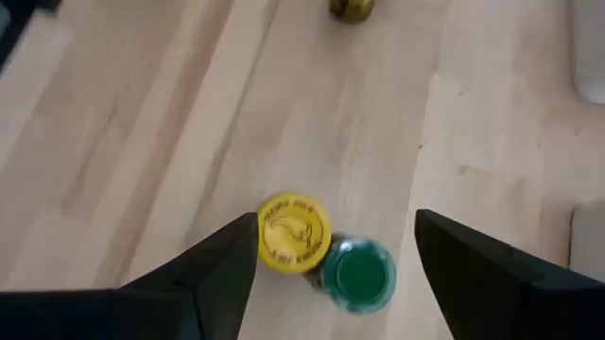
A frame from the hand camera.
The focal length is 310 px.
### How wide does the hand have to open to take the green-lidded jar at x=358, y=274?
4.5 cm

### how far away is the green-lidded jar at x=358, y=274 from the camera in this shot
18.3 cm

